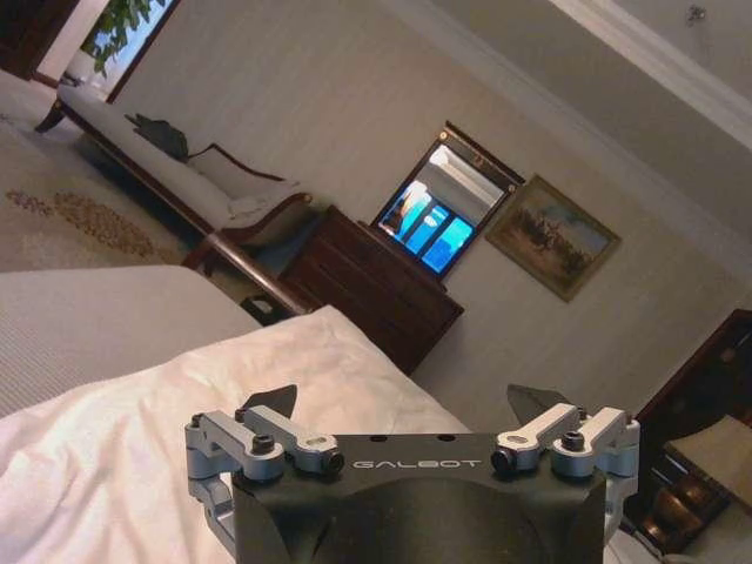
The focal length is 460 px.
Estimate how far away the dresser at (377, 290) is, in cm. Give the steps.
True span ≈ 111.7 cm
Edge pixels: (308, 239), (440, 338)
Span in the image = √((440 - 308)² + (338 - 239)²) = 165 px
Distance = focal length · true span / span in the image = 460 · 111.7 / 165 = 311.4 cm
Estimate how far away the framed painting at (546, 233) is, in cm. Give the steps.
True span ≈ 81.4 cm
Edge pixels: (509, 205), (595, 271)
Span in the image = √((595 - 509)² + (271 - 205)²) = 108 px
Distance = focal length · true span / span in the image = 460 · 81.4 / 108 = 346.7 cm
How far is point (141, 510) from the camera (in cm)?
49.5
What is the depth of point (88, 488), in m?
0.478
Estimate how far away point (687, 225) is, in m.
3.352
